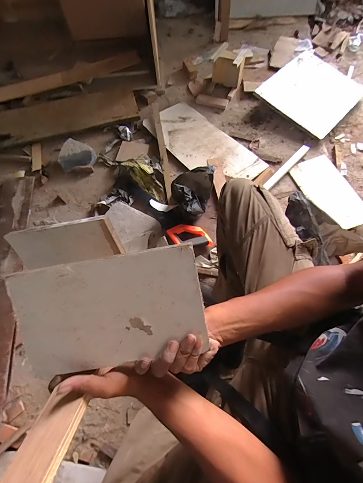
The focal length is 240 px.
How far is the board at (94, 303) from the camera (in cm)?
31.3
